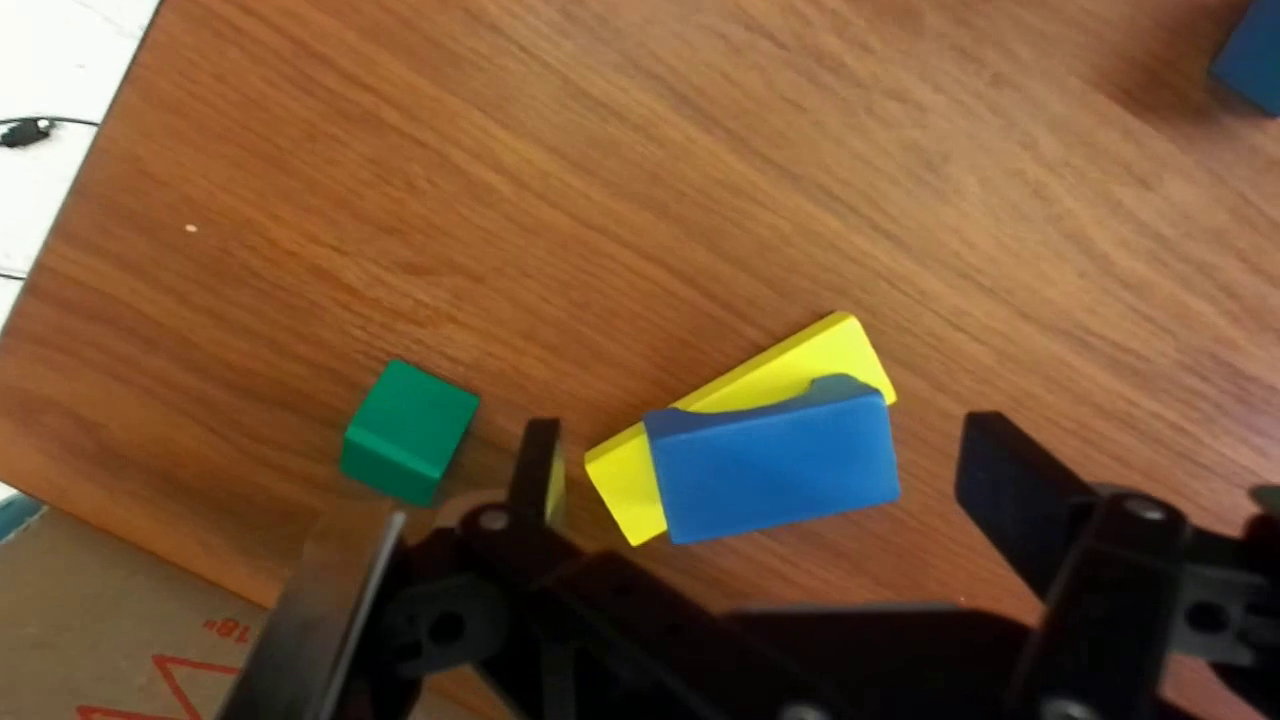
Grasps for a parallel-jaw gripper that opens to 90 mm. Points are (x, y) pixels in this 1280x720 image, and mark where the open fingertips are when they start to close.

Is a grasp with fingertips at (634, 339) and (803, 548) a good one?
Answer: Yes

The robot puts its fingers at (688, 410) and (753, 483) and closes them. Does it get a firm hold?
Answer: No

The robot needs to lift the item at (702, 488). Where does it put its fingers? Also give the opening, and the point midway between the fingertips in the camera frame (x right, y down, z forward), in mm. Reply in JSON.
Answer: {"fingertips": [[697, 330], [820, 540]], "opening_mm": 74, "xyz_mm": [35, 22, 215]}

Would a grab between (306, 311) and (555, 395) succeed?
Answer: No

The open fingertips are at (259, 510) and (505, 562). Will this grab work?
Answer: No

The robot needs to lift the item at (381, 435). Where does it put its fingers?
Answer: [[328, 407], [491, 470]]

